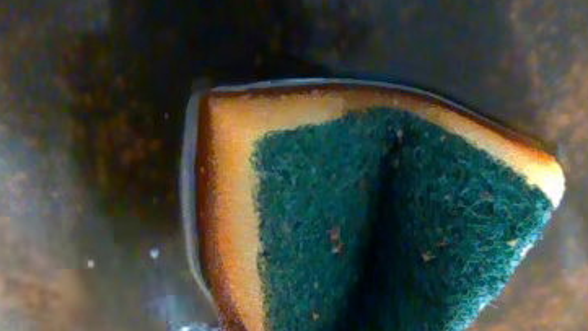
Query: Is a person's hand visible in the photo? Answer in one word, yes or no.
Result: No
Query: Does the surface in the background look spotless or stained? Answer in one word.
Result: Stained
Query: What is the distance between the camera and point (572, 154)? I need it in centimetres. A rough figure will do. Digits only.
Result: 10
Query: Would you say point (230, 111) is behind point (101, 330), depth-wise, from the camera's view? Reply YES or NO.
Result: NO
Query: Where along the depth axis is the green-and-orange sponge at (372, 248), counting from the camera? I need it in centimetres. A rough figure will do. Digits only.
Result: 8
Query: What depth does the camera see point (471, 251) at? I need it in centimetres. A rough figure will do. Digits only.
Result: 7
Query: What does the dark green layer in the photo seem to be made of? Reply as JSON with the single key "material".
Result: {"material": "rough scouring fibre"}
